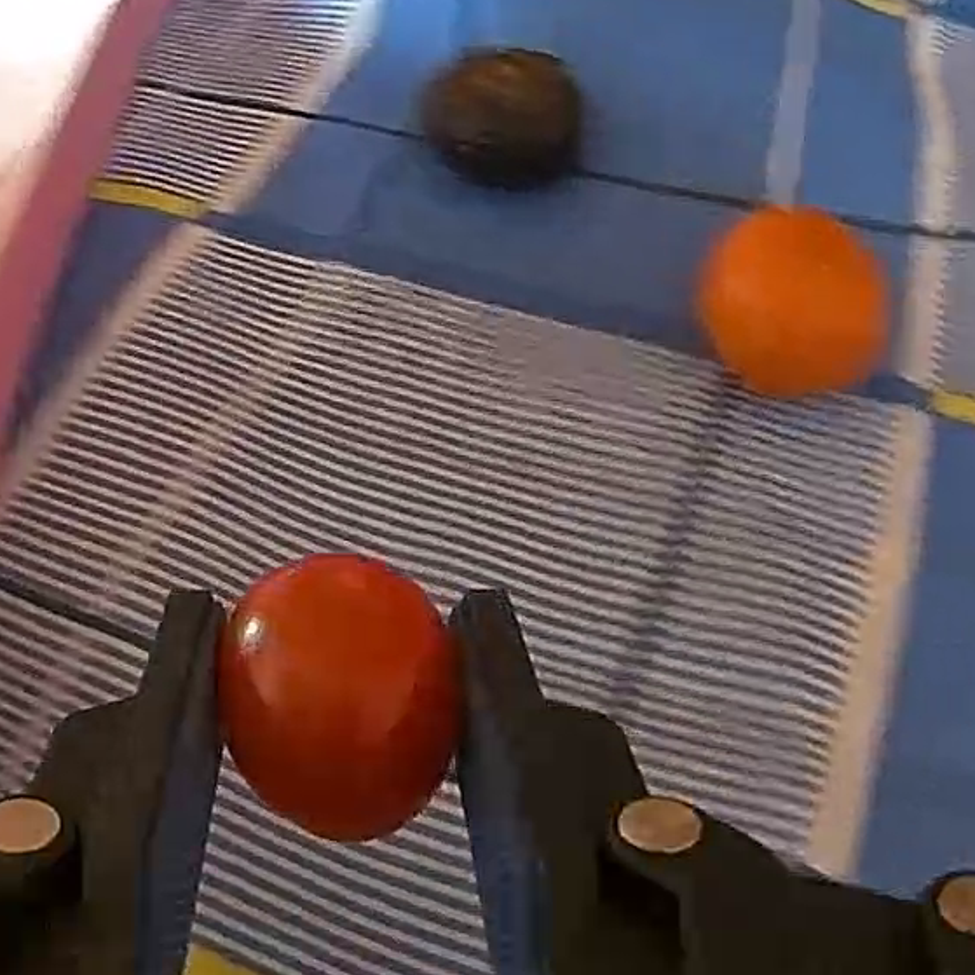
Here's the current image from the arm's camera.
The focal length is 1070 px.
Q: If the dark wrinkled fruit at column 497, row 112 started tipping sideways toward the tomato at column 342, row 702, which side of the dark wrinkled fruit at column 497, row 112, right or left as the camera sees it, would need a brace?
A: Left.
Q: Moving from the tomato at column 342, row 702 to the dark wrinkled fruit at column 497, row 112, does the horizontal pixel coordinate increase?
A: Yes.
Q: After mirroring the image left-to-right, which would appear higher, the tomato at column 342, row 702 or the dark wrinkled fruit at column 497, row 112?
A: The dark wrinkled fruit.
Q: If you read the image row by row starting at the bottom edge, which of the tomato at column 342, row 702 or the dark wrinkled fruit at column 497, row 112 comes up first?
A: The tomato.
